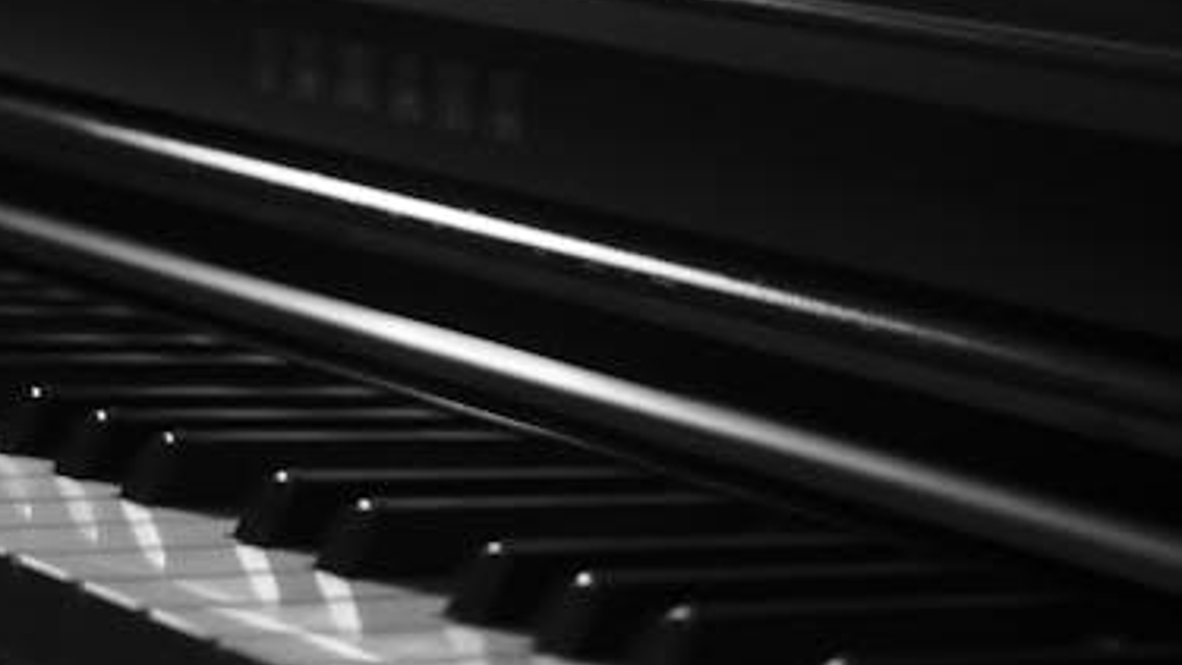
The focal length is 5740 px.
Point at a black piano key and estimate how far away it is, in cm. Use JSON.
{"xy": [833, 628], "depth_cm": 103.9}
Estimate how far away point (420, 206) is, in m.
1.282
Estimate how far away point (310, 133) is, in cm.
134.2
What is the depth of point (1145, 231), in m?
1.086
